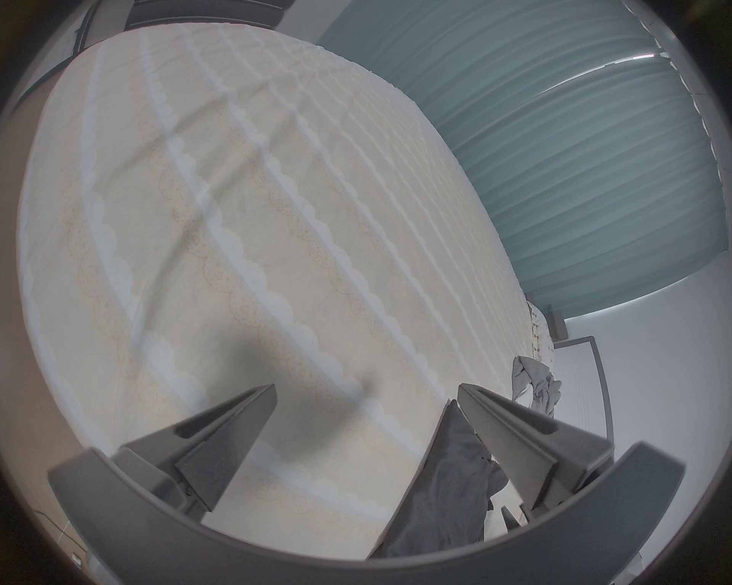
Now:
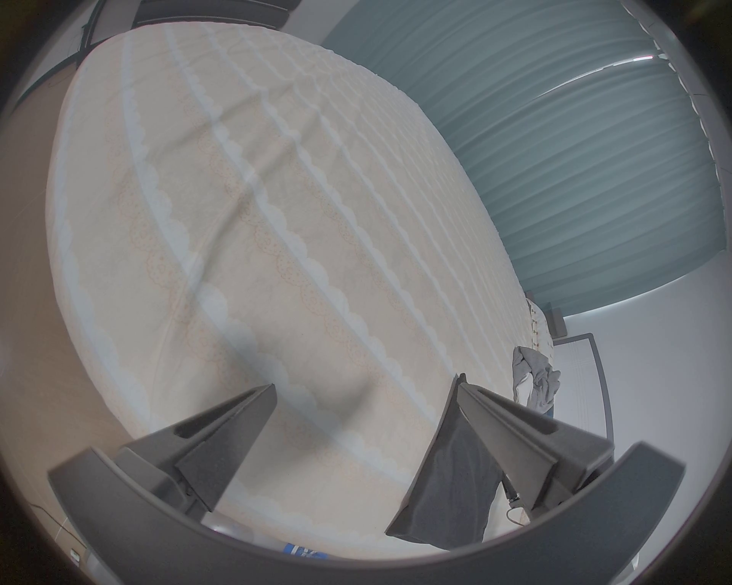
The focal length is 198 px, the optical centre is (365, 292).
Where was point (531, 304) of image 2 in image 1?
[531, 307]
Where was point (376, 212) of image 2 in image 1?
[357, 225]
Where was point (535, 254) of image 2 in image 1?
[535, 256]
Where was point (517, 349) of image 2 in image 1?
[517, 358]
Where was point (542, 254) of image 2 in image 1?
[543, 255]
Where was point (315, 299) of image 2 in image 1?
[275, 341]
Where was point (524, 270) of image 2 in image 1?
[524, 271]
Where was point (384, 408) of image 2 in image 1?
[361, 453]
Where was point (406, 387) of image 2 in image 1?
[388, 426]
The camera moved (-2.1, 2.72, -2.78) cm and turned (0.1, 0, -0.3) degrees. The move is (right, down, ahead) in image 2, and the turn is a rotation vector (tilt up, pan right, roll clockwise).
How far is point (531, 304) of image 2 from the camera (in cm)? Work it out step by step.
Match in image 1: (531, 307)
Lens distortion: too large to triangulate
Estimated depth ≈ 114.6 cm
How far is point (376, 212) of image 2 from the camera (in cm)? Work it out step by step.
Match in image 1: (357, 225)
Lens distortion: small
Corrected for the turn = (357, 225) rotated by (-0.1, 0, 0.3) degrees = (357, 225)
Parallax in x = 357 − 376 = -19 px
Pixels from centre = 357 − 365 = -8 px
Depth = (focal length × move right − pixels from centre × move ahead) ÷ parallax = (198 × (-2.1) − (-8) × (-2.78)) ÷ (-19) = (-415.8 − 22.24) ÷ (-19) = -438.04 ÷ (-19) = 23.1 cm
